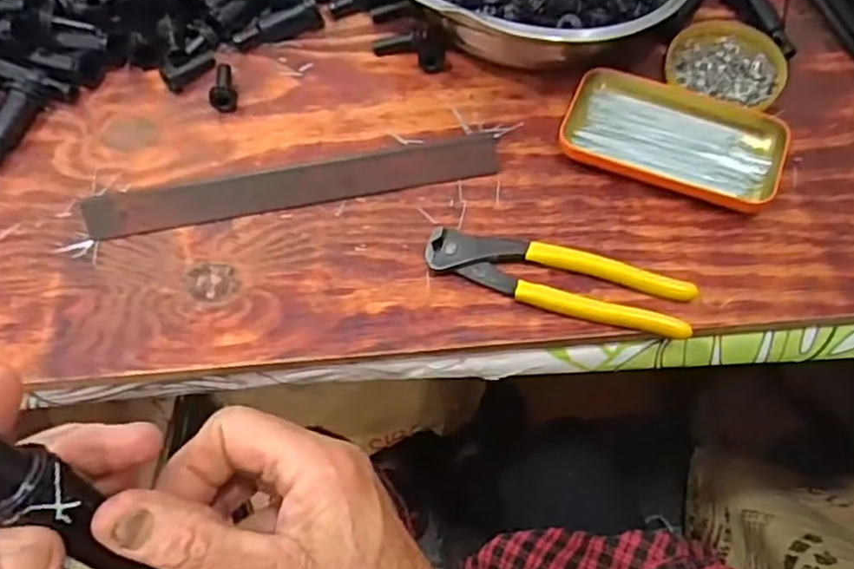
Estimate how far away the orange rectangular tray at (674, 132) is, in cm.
46.2
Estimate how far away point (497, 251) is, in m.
0.411
